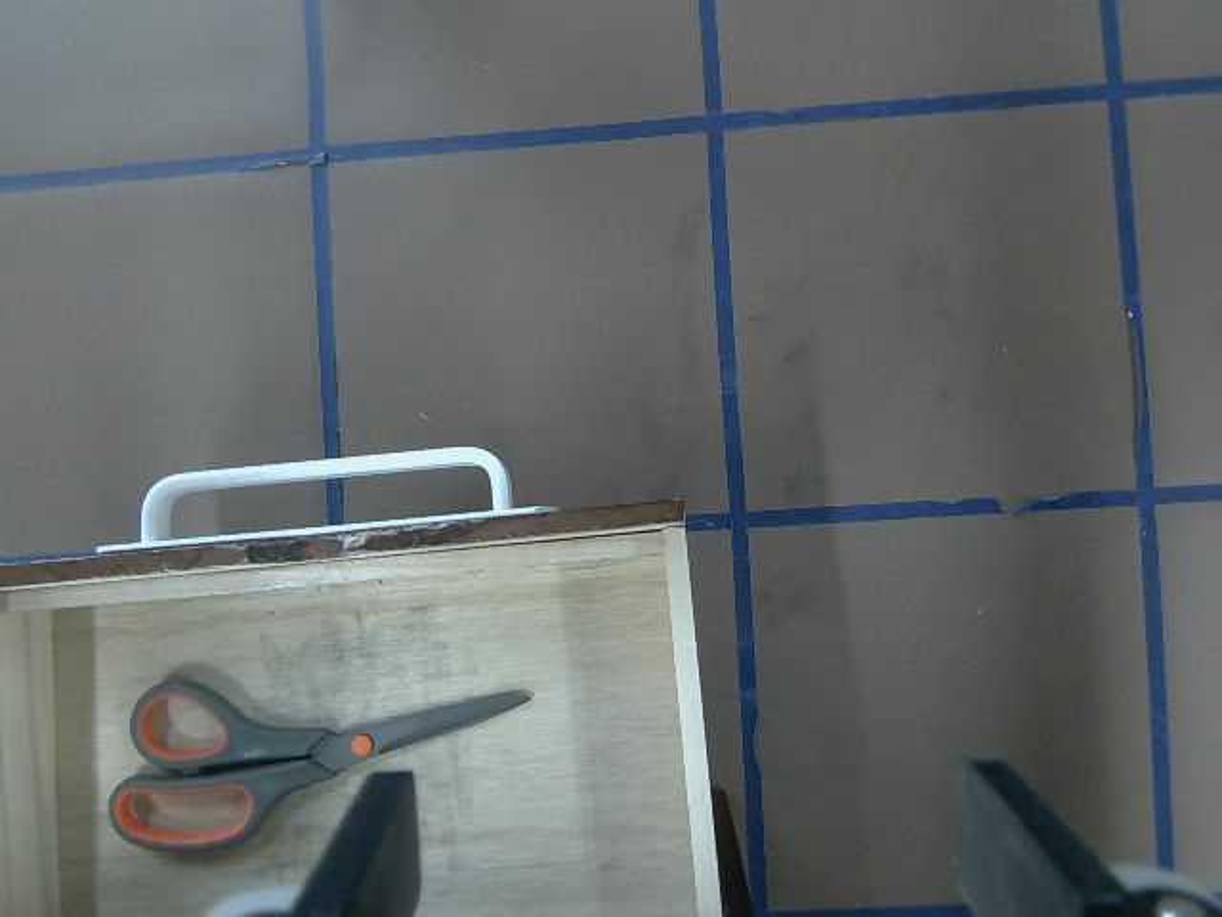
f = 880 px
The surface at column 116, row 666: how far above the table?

Roughly 11.9cm.

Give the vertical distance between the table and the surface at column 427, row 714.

Roughly 12.3cm.

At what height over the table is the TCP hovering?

Roughly 36.9cm.

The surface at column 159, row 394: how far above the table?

Roughly 0.0cm.

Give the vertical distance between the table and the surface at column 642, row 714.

Roughly 12.1cm.

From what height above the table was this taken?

Roughly 53.0cm.

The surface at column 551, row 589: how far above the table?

Roughly 11.6cm.

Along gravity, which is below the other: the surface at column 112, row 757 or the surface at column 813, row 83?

The surface at column 813, row 83.

